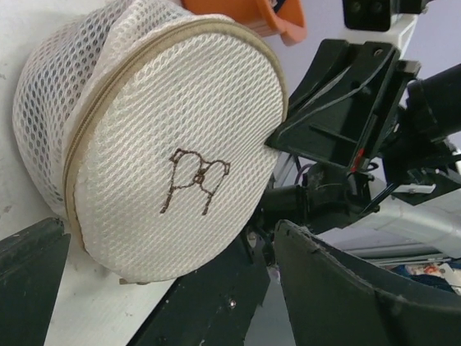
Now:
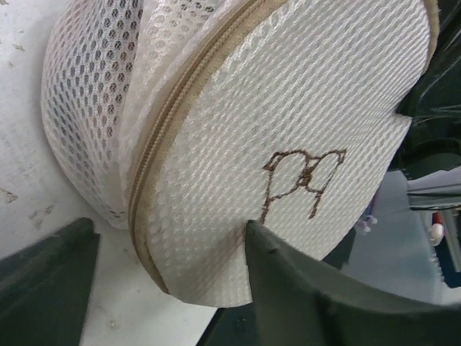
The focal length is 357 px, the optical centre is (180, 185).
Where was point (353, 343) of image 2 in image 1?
on the gripper
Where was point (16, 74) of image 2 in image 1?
out of view
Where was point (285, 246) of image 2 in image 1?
on the gripper
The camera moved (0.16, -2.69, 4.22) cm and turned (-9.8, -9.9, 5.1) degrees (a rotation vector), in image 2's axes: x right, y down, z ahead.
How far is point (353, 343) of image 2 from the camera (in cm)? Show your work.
Match in image 1: it moves with the camera, so can't triangulate
Depth by eye ≈ 5.1 cm
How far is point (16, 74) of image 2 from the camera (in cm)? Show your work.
Match in image 1: out of view, so can't triangulate
Depth by eye ≈ 17.1 cm
